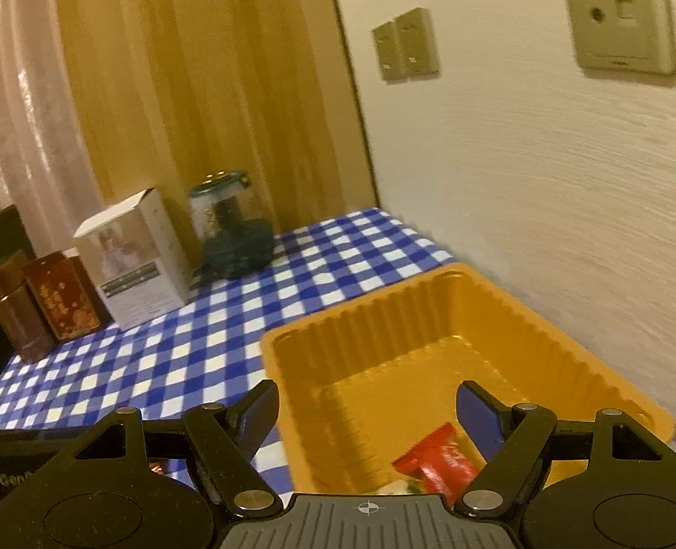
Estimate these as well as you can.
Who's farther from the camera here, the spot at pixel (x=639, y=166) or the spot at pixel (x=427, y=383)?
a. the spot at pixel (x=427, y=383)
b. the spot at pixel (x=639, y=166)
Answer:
a
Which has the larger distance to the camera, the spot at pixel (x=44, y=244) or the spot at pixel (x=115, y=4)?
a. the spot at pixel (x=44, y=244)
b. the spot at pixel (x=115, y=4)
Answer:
a
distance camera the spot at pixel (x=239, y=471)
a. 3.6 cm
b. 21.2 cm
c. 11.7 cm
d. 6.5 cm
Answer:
d
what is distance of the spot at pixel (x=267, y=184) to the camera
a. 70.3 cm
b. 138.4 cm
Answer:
a
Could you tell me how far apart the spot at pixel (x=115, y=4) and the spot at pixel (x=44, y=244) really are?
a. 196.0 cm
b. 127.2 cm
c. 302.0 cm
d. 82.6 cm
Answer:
b
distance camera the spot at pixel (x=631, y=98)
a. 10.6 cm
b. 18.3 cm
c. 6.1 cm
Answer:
b
